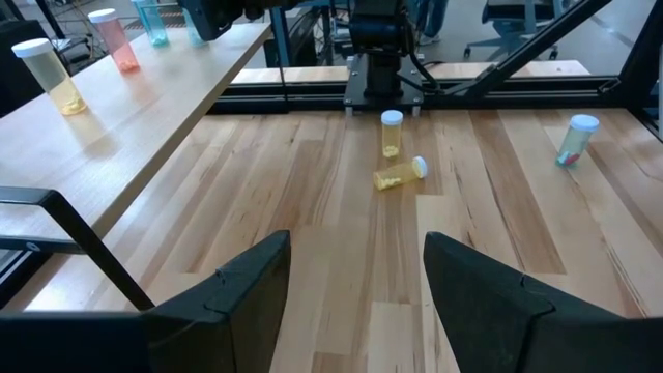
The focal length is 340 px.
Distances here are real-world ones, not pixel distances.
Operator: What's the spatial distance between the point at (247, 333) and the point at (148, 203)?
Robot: Approximately 42.0 centimeters.
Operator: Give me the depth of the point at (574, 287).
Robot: Approximately 28.8 centimeters.
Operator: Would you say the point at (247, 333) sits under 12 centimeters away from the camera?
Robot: Yes.
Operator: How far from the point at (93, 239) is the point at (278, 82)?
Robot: Approximately 47.7 centimeters.
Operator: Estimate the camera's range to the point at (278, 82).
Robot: Approximately 60.8 centimeters.
